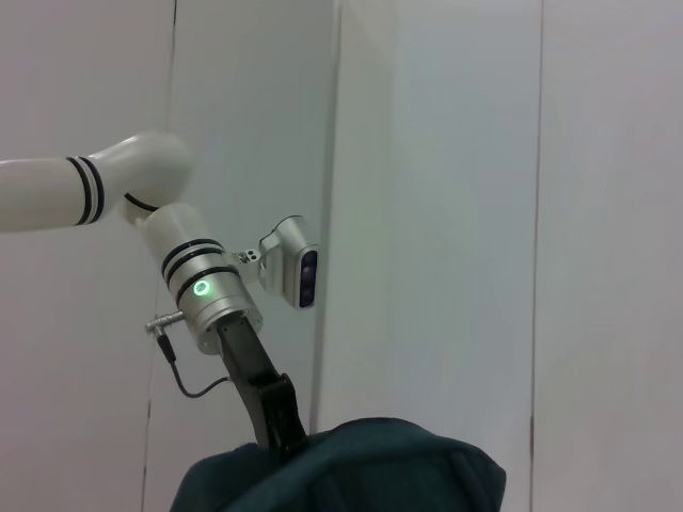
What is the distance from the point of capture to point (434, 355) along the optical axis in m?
0.950

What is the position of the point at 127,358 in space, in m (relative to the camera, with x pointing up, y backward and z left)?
(-0.220, -1.424, 0.485)

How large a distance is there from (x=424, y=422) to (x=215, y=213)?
73.7 cm

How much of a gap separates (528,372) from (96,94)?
3.646 feet

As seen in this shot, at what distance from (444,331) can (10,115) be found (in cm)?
104.3

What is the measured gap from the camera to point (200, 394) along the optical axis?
1432 millimetres

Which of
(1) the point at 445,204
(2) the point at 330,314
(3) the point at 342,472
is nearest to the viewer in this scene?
(3) the point at 342,472

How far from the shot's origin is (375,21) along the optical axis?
1.326m

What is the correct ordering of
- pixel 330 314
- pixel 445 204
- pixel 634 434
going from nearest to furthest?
pixel 634 434, pixel 445 204, pixel 330 314

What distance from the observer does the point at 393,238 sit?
1090 millimetres

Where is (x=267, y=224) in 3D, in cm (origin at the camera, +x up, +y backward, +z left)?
(7.9, -148.6, 18.8)

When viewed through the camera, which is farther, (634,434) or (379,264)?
(379,264)

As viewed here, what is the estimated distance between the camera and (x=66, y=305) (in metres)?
1.401

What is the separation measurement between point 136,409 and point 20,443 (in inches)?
9.35

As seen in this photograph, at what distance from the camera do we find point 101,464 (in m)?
1.405

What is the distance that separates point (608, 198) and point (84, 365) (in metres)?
1.155

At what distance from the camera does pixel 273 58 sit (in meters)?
1.477

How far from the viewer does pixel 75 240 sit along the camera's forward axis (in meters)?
1.408

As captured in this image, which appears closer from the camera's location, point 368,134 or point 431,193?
point 431,193

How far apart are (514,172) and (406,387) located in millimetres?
404

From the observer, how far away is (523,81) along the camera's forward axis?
2.595 ft

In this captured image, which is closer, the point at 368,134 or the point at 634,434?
the point at 634,434

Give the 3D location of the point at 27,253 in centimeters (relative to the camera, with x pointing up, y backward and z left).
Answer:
(1.1, -138.6, 68.3)
